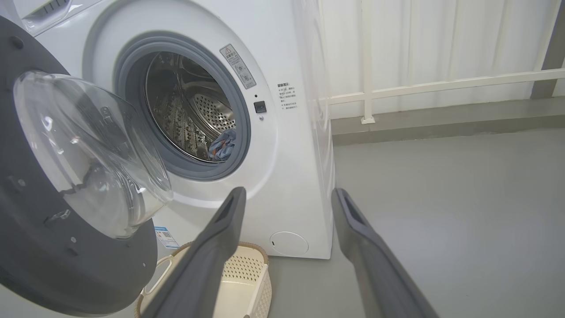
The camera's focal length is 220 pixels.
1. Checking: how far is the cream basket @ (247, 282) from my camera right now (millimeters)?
I'd say 628 mm.
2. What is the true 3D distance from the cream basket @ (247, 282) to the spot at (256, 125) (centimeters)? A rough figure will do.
Around 45 cm, point to point.
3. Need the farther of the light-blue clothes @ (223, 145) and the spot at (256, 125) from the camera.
The light-blue clothes @ (223, 145).
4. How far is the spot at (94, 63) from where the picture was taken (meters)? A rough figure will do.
The depth is 0.47 m.
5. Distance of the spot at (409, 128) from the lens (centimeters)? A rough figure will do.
Somewhere near 113 cm.
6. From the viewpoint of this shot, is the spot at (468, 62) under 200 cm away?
yes
